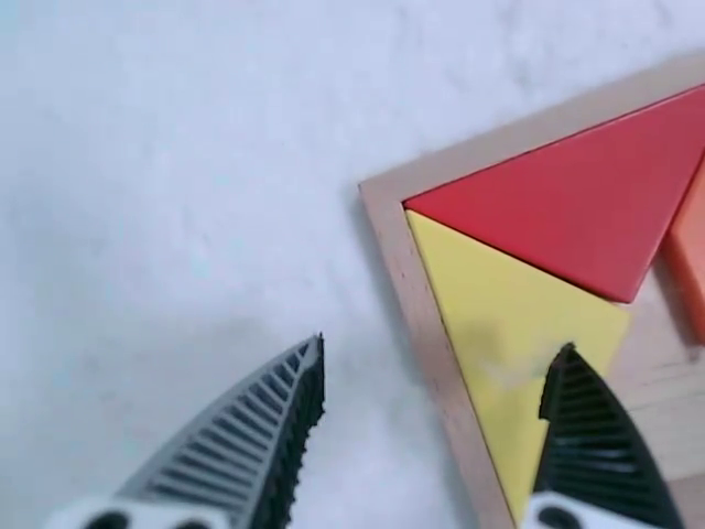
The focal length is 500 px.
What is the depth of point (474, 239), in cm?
14.0
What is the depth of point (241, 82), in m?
0.16
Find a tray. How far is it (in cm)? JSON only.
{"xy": [388, 236], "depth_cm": 14.2}
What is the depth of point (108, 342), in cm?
16.1
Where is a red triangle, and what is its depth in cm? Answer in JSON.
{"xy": [573, 211], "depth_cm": 13.5}
